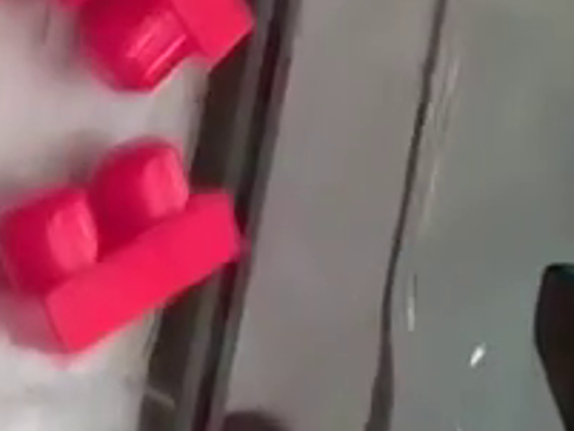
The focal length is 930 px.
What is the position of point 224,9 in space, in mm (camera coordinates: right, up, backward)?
(-18, 57, -257)

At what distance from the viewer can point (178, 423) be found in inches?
12.00

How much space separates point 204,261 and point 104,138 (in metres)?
0.05

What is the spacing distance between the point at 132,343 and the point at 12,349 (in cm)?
4.3

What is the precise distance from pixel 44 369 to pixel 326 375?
10.1 centimetres

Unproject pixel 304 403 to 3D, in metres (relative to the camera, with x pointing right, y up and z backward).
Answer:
(0.004, -0.064, -0.326)

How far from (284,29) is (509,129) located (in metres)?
1.70

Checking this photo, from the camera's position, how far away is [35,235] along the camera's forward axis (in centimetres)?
24.8

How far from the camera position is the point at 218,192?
0.922ft

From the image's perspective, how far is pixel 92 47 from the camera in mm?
248

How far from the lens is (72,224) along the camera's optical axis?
25.1 cm

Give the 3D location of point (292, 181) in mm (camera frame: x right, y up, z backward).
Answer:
(1, 11, -311)

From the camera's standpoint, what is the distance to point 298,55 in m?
0.31

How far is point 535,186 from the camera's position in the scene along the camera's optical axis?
203.9 cm

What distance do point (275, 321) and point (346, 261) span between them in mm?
34

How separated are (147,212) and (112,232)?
1.1 cm

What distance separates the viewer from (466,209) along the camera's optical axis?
1.89 m

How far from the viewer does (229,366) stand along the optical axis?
0.31 metres
